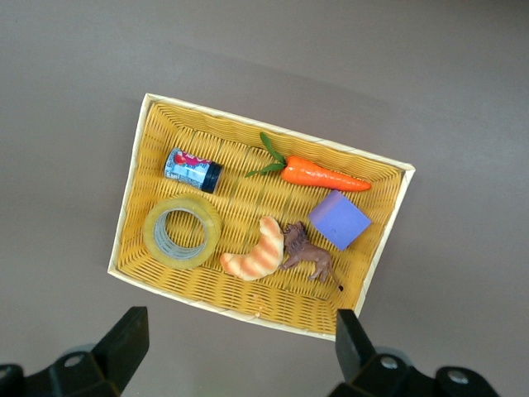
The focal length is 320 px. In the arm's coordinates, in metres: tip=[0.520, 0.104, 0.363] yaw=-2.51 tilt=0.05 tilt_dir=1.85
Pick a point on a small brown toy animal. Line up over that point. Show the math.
Small brown toy animal: pixel (300, 250)
Where the gripper would land: (261, 201)
Gap right in the picture: about 0.061 m
Gap up in the picture: about -0.073 m
Picture right, in the arm's axes = (cos(yaw), sin(yaw)) = (cos(-2.51), sin(-2.51)) = (-0.807, -0.590)
Picture up, in the arm's axes = (-sin(yaw), cos(yaw)) = (0.590, -0.807)
Move = gap right * picture right + gap up * picture up = 0.061 * (-0.807, -0.590) + (-0.073) * (0.590, -0.807) = (-0.092, 0.023) m
New position = tip + move = (0.520, 0.104) + (-0.092, 0.023) = (0.428, 0.127) m
Length of the move = sqrt((-0.092)^2 + 0.023^2) = 0.095 m
Lined up to begin with (within 0.02 m)? 0.095 >= 0.02, so no
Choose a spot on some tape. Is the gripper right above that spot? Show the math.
Tape: pixel (177, 256)
Where the gripper would land: (261, 201)
Gap right in the picture: about -0.130 m
Gap up in the picture: about -0.077 m
Picture right, in the arm's axes = (cos(yaw), sin(yaw)) = (cos(-2.51), sin(-2.51)) = (-0.807, -0.590)
Picture up, in the arm's axes = (-sin(yaw), cos(yaw)) = (0.590, -0.807)
Move = gap right * picture right + gap up * picture up = -0.130 * (-0.807, -0.590) + (-0.077) * (0.590, -0.807) = (0.059, 0.139) m
New position = tip + move = (0.520, 0.104) + (0.059, 0.139) = (0.579, 0.243) m
Length of the move = sqrt(0.059^2 + 0.139^2) = 0.151 m
Lined up (within 0.02 m)? 0.151 >= 0.02, so no
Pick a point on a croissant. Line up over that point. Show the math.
Croissant: pixel (250, 266)
Where the gripper would land: (261, 201)
Gap right in the picture: about -0.017 m
Gap up in the picture: about -0.099 m
Picture right, in the arm's axes = (cos(yaw), sin(yaw)) = (cos(-2.51), sin(-2.51)) = (-0.807, -0.590)
Picture up, in the arm's axes = (-sin(yaw), cos(yaw)) = (0.590, -0.807)
Move = gap right * picture right + gap up * picture up = -0.017 * (-0.807, -0.590) + (-0.099) * (0.590, -0.807) = (-0.045, 0.090) m
New position = tip + move = (0.520, 0.104) + (-0.045, 0.090) = (0.475, 0.194) m
Length of the move = sqrt((-0.045)^2 + 0.090^2) = 0.101 m
Lined up to begin with (within 0.02 m)? 0.101 >= 0.02, so no
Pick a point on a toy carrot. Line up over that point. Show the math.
Toy carrot: pixel (300, 171)
Where the gripper would land: (261, 201)
Gap right in the picture: about 0.061 m
Gap up in the picture: about 0.050 m
Picture right, in the arm's axes = (cos(yaw), sin(yaw)) = (cos(-2.51), sin(-2.51)) = (-0.807, -0.590)
Picture up, in the arm's axes = (-sin(yaw), cos(yaw)) = (0.590, -0.807)
Move = gap right * picture right + gap up * picture up = 0.061 * (-0.807, -0.590) + 0.050 * (0.590, -0.807) = (-0.020, -0.076) m
New position = tip + move = (0.520, 0.104) + (-0.020, -0.076) = (0.500, 0.028) m
Length of the move = sqrt((-0.020)^2 + (-0.076)^2) = 0.079 m
Lined up to begin with (within 0.02 m)? 0.079 >= 0.02, so no
